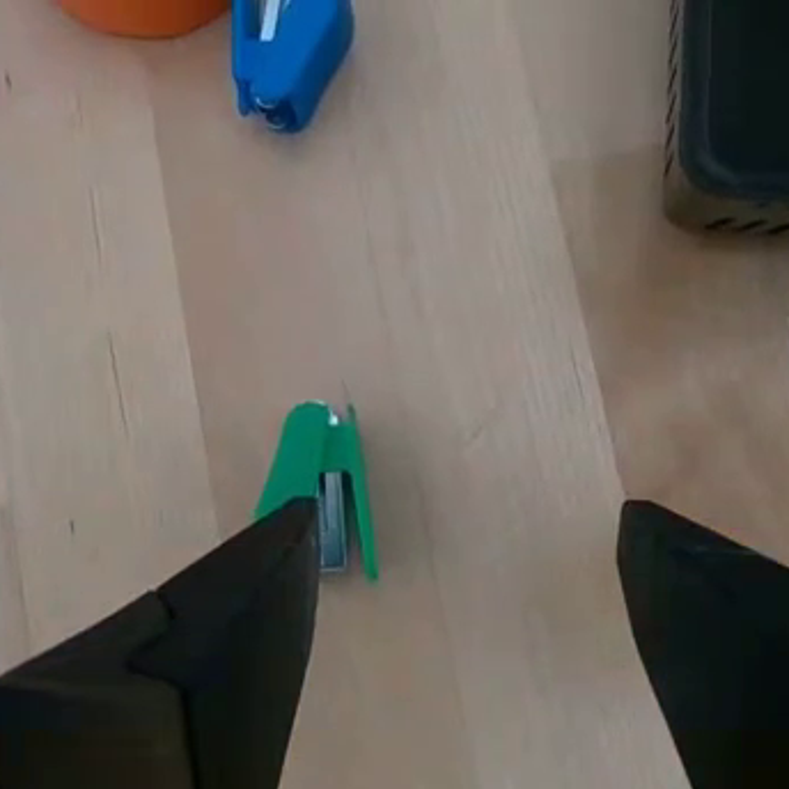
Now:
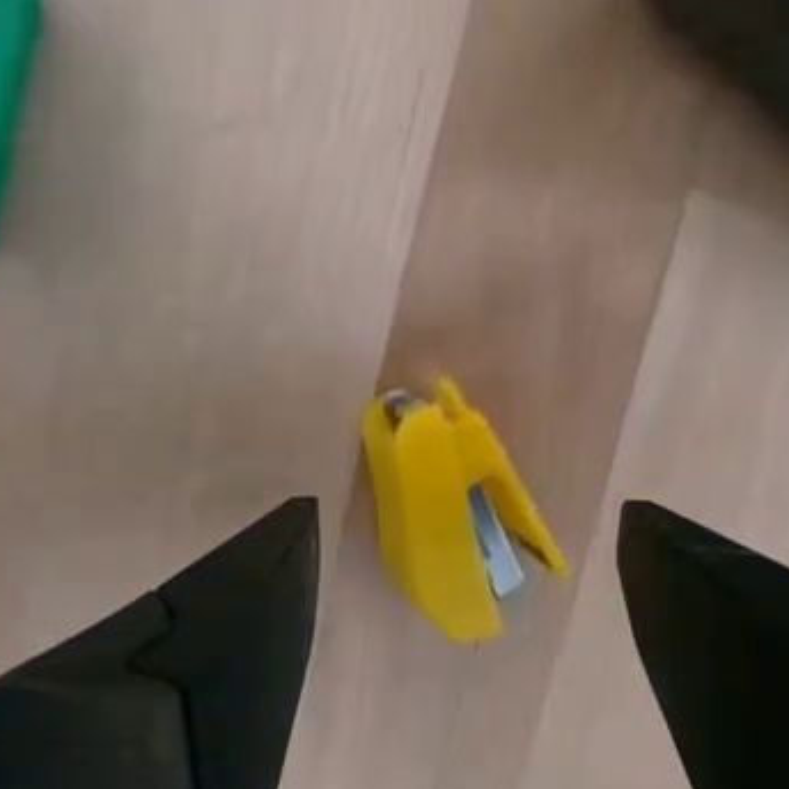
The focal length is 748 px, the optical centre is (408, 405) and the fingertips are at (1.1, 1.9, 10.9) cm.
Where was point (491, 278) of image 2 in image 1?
[679, 442]
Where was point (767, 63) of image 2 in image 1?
out of view
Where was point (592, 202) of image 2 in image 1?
[721, 362]
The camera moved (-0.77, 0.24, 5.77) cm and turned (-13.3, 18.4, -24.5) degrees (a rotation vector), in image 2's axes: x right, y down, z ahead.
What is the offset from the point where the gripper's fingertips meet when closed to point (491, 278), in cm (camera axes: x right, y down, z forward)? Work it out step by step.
Same point in image 1: (679, 442)
Lens distortion: small
With the camera's turn undone = (679, 442) rotated by (13.3, -18.4, 24.5) degrees = (433, 328)
Disparity in x = 433 - 491 = -58 px
Pixels from centre = 433 - 408 = 25 px
Depth = (focal length × move right - pixels from centre × move ahead) / disparity = (748 × (-0.77) - 25 × 5.77) / (-58) = (-575.96 - 144.25) / (-58) = -720.21 / (-58) = 12.4 cm
Right of the camera = (x - centre x) × depth / focal length = (491 - 408) × 12.4 / 748 = 1.4 cm
Down from the camera = (y - centre y) × depth / focal length = (278 - 405) × 12.4 / 748 = -2.1 cm
From the fingertips = (right, down, depth) - fingertips = (1.4, -2.1, 12.4) - (1.1, 1.9, 10.9) = (0.3, -4.0, 1.5) cm
Is that point where the fingertips would close? no
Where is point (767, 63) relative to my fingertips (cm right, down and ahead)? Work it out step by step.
Same point in image 1: out of view, so can't triangulate
Depth ≈ 11.5 cm
Right of the camera = (x - centre x) × depth / focal length = (767 - 408) × 11.5 / 748 = 5.5 cm
Down from the camera = (y - centre y) × depth / focal length = (63 - 405) × 11.5 / 748 = -5.3 cm
From the fingertips = (right, down, depth) - fingertips = (5.5, -5.3, 11.5) - (1.1, 1.9, 10.9) = (4.4, -7.2, 0.6) cm
Is that point where the fingertips would close? no
